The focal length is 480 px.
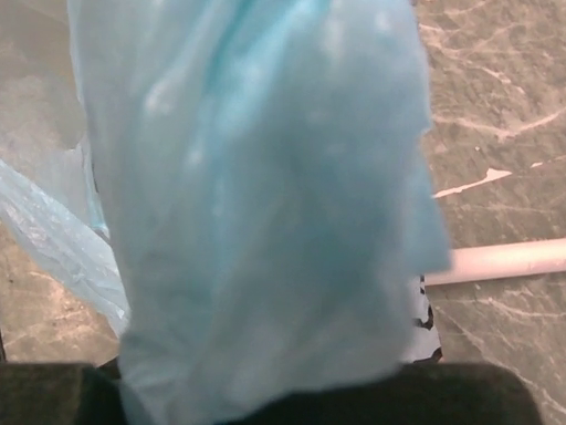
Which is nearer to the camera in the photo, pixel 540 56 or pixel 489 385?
pixel 489 385

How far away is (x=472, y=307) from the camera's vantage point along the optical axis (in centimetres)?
38.4

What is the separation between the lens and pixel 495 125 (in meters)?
0.426

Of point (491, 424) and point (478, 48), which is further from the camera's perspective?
point (478, 48)

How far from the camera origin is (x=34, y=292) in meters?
0.357

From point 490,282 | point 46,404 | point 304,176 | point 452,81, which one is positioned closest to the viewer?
point 46,404

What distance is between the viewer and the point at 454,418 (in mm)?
32

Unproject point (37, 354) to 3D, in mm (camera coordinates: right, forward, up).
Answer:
(-186, 346, -107)

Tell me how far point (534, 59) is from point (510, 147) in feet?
0.299

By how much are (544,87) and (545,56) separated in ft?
0.102

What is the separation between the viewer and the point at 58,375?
3.2 centimetres

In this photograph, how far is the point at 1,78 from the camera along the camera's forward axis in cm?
16.7

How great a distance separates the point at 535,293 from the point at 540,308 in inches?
0.45

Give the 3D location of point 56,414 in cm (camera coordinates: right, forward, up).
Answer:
(-1.5, 3.0, -1.3)

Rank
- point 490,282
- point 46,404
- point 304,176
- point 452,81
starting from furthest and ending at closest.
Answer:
point 452,81 → point 490,282 → point 304,176 → point 46,404

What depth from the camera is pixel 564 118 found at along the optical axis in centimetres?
43.3

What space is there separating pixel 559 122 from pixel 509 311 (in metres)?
0.174

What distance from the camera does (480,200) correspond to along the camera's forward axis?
40.7 centimetres

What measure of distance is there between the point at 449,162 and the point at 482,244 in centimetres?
7.3

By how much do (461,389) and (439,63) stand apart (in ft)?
1.465

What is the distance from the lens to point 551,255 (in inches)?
14.70

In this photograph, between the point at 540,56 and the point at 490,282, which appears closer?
the point at 490,282

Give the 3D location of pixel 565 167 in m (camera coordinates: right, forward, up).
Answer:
(0.238, 0.421, 0.037)
